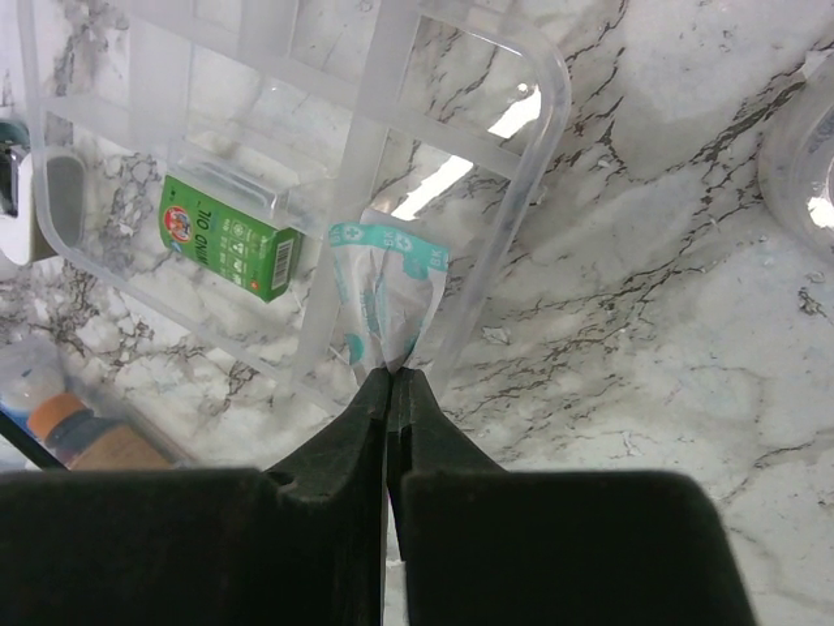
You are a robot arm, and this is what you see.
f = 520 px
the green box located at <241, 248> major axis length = 2 inches.
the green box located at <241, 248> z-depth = 8 inches.
